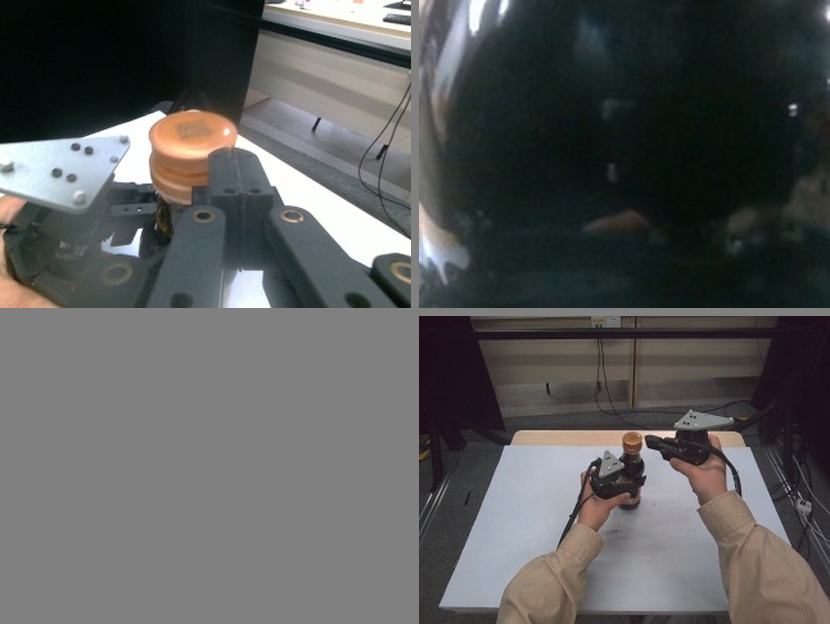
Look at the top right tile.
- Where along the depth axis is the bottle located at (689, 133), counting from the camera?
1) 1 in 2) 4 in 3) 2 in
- 3)
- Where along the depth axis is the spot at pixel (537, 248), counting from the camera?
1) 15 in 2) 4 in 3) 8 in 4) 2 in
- 4)
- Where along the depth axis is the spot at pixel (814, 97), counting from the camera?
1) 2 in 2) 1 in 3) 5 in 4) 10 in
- 1)
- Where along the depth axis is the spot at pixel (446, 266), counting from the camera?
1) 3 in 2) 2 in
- 1)
